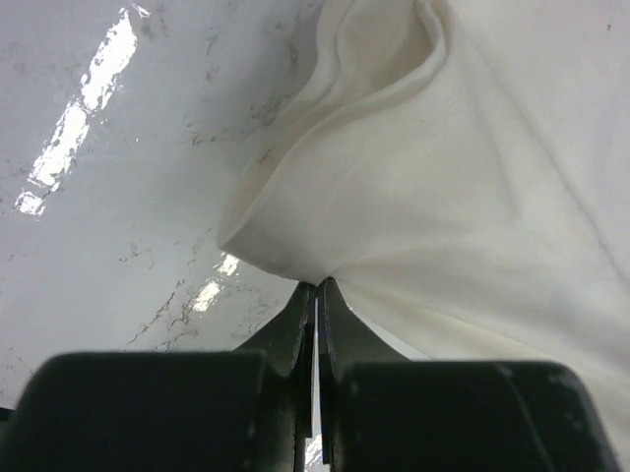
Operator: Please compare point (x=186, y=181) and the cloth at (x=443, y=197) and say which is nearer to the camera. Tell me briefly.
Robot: Point (x=186, y=181) is the nearer one.
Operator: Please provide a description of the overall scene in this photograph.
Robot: A dark two-fingered gripper extends from the bottom of the view, with its tips meeting at the edge of a creased, off-white cloth. The cloth covers much of the right side and lies over a pale, glossy surface. That surface bears scuff marks and bright reflections of light.
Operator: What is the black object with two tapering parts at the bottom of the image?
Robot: It is a two-fingered gripper.
